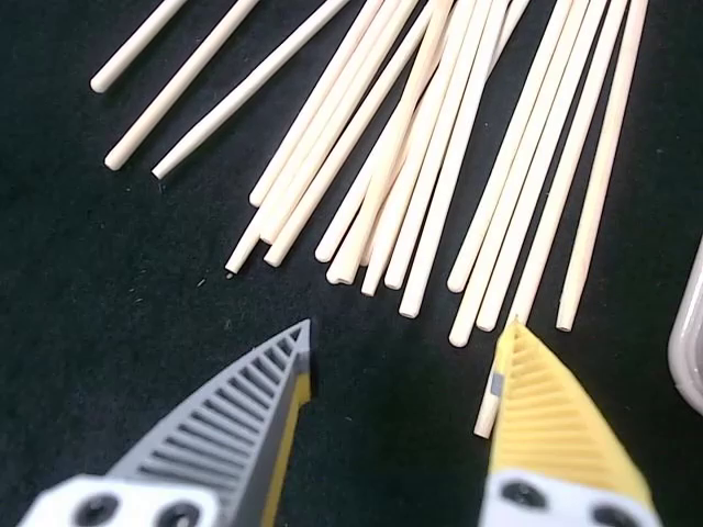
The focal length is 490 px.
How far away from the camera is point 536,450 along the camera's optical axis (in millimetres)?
89

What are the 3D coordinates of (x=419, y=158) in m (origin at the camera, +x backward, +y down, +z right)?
(-0.184, -0.039, 0.025)

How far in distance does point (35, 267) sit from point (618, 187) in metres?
0.213

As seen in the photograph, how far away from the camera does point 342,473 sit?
0.156m

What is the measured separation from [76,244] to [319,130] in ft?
0.325

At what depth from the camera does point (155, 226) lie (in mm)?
184

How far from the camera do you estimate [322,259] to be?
0.576ft

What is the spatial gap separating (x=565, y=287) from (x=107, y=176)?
0.565 ft

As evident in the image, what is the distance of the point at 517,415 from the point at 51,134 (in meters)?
0.196

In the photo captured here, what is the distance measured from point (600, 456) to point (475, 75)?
148mm

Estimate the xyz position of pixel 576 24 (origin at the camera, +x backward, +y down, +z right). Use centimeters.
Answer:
(-19.6, -9.4, 8.9)

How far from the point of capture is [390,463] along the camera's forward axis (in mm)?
156

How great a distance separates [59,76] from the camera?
0.202m

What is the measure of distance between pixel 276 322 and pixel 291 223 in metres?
0.036

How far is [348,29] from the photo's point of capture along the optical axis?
20.2 centimetres

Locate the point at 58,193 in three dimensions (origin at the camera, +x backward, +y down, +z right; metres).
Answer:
(-0.189, -0.027, -0.110)

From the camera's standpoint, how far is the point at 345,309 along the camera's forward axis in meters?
0.172

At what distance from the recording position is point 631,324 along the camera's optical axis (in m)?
0.166
